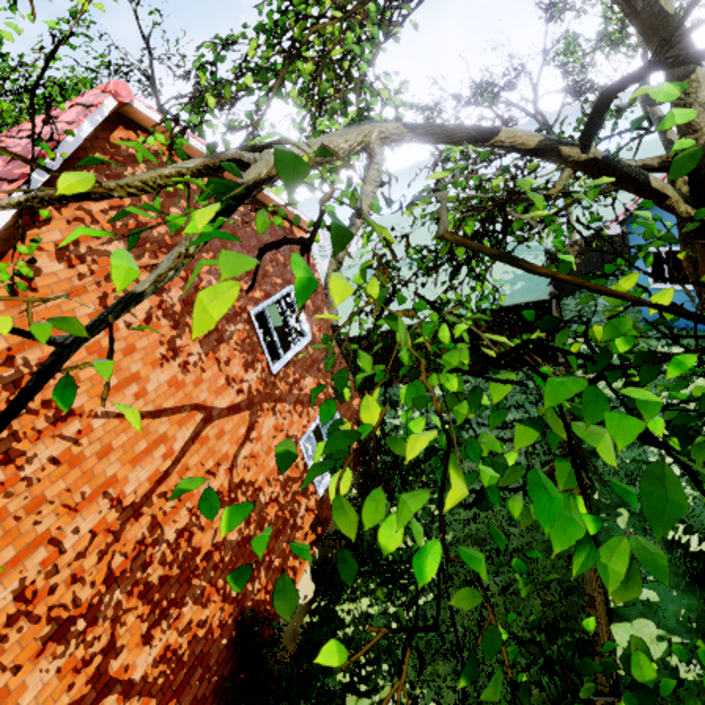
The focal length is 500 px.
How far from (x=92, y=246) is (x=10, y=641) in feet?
15.1

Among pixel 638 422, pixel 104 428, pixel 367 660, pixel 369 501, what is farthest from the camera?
pixel 367 660

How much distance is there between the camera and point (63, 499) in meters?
6.17

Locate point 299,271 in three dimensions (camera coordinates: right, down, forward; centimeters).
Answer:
(-11, -17, 105)

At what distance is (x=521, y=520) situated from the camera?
2370mm

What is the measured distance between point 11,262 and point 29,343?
97cm

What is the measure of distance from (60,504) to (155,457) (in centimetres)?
146

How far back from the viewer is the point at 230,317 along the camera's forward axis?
9470mm

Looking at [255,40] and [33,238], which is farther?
[33,238]

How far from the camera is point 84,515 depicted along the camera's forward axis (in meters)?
6.38

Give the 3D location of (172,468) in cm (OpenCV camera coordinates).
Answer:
(-263, 166, 771)

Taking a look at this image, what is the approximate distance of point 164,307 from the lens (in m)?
8.01

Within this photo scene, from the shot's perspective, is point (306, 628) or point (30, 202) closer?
point (30, 202)

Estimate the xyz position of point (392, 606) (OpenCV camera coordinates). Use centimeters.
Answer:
(77, 465, 972)

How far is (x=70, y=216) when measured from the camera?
6.71 meters

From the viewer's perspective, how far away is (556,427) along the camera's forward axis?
173 cm

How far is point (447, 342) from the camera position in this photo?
2793 millimetres

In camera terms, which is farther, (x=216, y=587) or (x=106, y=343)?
(x=216, y=587)

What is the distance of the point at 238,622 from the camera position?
335 inches

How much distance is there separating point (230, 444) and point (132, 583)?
8.54 ft

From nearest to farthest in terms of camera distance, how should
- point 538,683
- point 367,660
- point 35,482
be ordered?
point 35,482
point 538,683
point 367,660

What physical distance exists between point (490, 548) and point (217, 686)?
5.34 m

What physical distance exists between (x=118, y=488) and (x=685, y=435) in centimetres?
669
